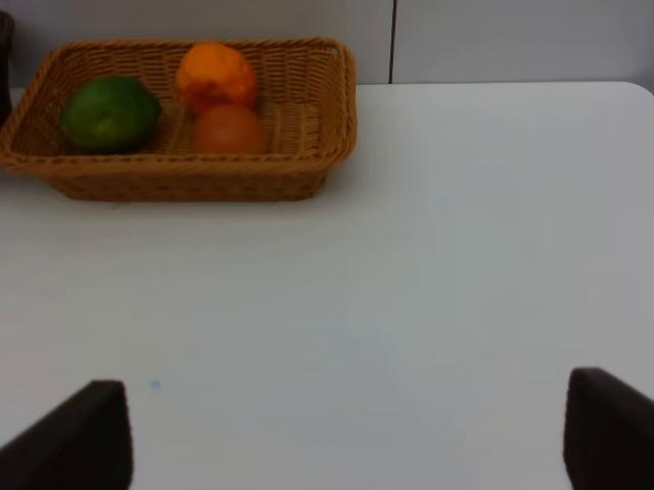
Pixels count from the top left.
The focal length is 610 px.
1. What's the camera depth reading for the point at (x=302, y=183) (mm)?
522 millimeters.
2. The point at (x=600, y=90) is how far from the camera (mm)?
661 millimeters.
3. please estimate depth for the point at (x=196, y=167)
I need it in mm.
488 millimeters.
